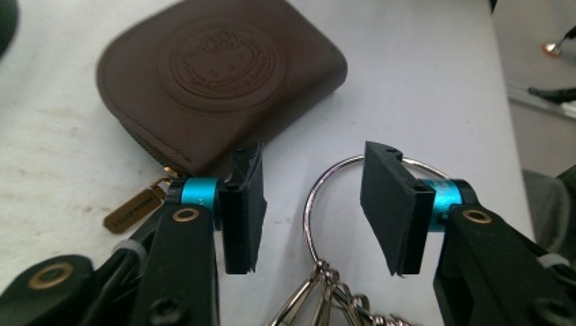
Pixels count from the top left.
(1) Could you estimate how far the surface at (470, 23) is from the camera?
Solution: 8.5 inches
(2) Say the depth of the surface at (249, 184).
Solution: 3.2 inches
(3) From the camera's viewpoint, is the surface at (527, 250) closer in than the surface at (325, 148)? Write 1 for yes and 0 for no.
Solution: 1
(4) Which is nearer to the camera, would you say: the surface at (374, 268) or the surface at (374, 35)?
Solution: the surface at (374, 268)
